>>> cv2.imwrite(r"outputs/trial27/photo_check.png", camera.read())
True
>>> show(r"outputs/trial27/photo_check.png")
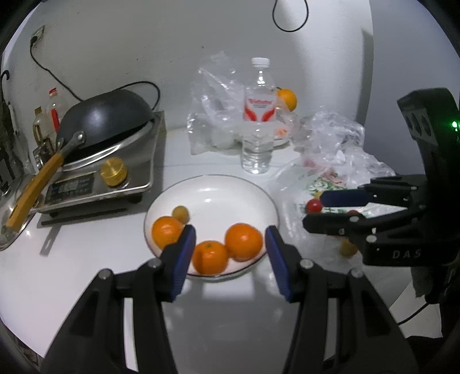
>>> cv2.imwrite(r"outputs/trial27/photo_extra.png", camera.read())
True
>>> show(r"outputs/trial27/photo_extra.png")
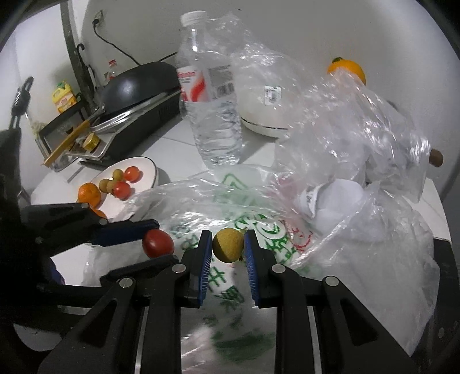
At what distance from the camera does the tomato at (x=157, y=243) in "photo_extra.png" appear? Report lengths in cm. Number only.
12.3
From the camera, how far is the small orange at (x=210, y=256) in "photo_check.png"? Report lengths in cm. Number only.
16.2
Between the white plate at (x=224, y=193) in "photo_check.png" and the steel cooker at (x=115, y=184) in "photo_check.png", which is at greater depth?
white plate
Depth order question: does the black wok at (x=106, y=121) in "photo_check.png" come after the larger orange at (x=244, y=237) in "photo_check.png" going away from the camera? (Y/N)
Y.
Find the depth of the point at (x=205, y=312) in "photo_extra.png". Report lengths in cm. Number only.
12.8
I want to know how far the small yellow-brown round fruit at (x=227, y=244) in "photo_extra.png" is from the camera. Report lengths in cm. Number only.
12.0
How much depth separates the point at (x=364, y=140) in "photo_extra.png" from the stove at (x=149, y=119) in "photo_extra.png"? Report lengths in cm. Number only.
26.6
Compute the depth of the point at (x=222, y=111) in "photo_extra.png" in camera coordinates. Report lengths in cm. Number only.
20.0
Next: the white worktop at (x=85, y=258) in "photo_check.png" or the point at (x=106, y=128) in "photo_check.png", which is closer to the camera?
white worktop at (x=85, y=258) in "photo_check.png"
